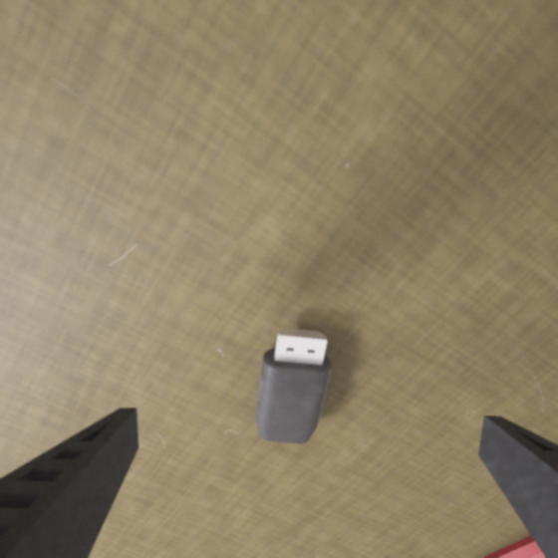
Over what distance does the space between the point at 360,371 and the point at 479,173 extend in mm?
67

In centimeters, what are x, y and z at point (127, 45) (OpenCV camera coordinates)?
(-3.3, -5.1, 8.3)

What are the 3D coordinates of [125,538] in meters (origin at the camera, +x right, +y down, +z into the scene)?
(-0.065, 0.110, 0.162)

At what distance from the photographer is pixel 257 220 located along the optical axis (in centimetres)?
10.1

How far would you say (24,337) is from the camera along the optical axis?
116 millimetres

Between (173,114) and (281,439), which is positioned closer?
(173,114)

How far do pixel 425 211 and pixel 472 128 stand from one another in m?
0.022

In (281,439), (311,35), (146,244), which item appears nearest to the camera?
(311,35)

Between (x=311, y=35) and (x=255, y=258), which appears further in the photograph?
(x=255, y=258)

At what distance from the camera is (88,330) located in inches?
4.54

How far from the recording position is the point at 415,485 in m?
0.149

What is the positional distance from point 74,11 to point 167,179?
38mm

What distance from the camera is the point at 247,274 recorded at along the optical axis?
10.8cm

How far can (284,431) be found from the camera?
121 millimetres

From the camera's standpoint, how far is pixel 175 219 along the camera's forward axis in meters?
0.101

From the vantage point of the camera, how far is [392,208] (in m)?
0.100
